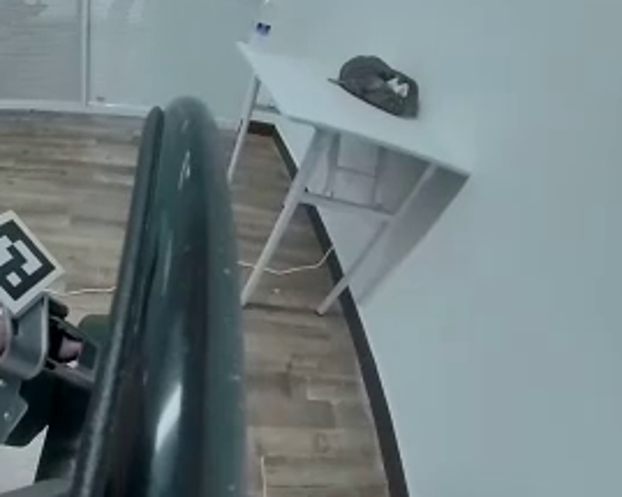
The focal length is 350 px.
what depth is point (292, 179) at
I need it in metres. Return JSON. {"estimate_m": 2.44}
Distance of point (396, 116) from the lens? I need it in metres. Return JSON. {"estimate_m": 1.33}
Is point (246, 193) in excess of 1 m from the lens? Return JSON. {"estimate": true}
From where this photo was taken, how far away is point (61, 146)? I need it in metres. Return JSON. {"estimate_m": 1.78}
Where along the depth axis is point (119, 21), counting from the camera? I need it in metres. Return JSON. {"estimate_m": 1.97}
